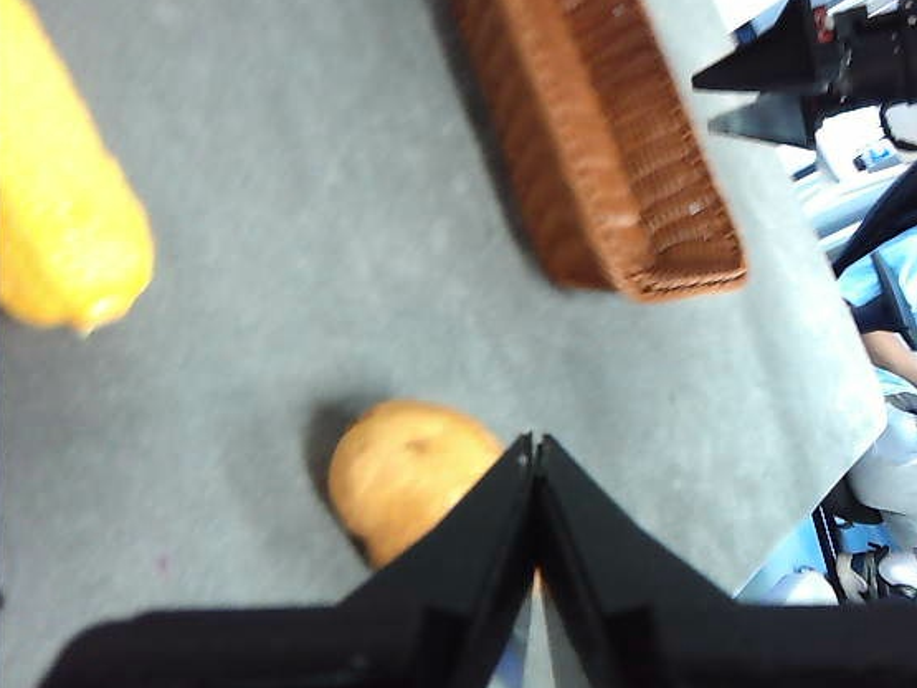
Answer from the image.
Question: Under 70 centimetres from my fingertips to the basket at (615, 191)? Yes or no?
Answer: Yes

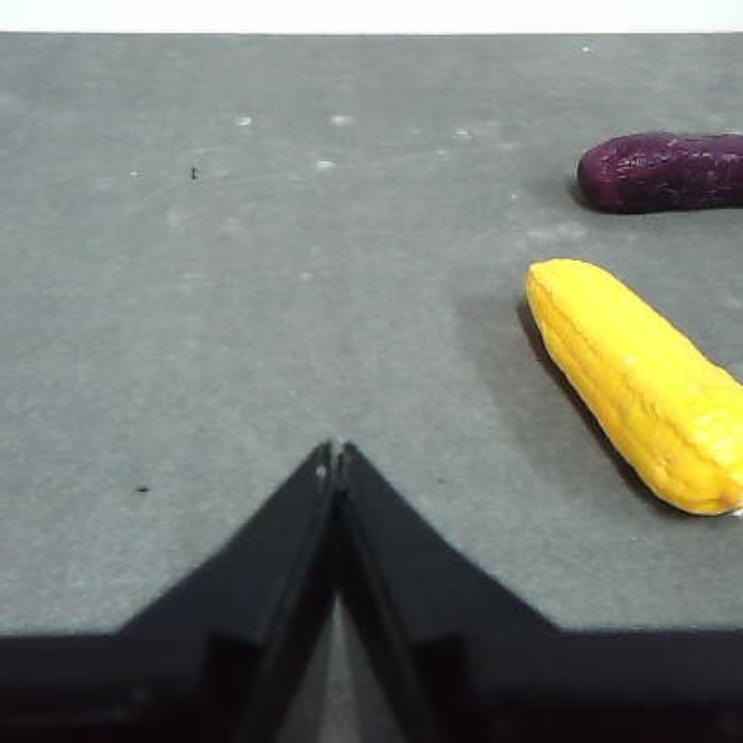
Question: Under 60 centimetres from my fingertips to the eggplant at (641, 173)? Yes or no?
Answer: Yes

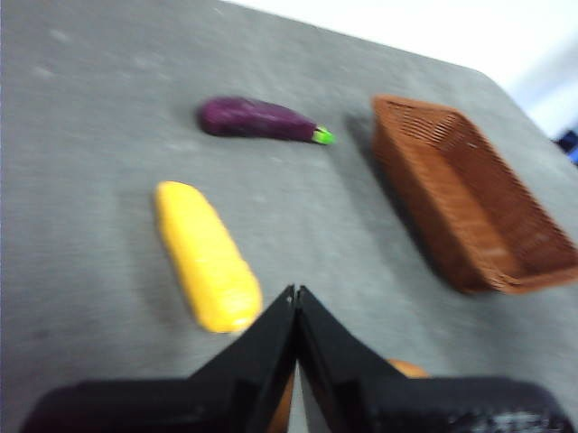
Question: Under 20 centimetres from my fingertips to the eggplant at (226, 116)? Yes or no?
Answer: No

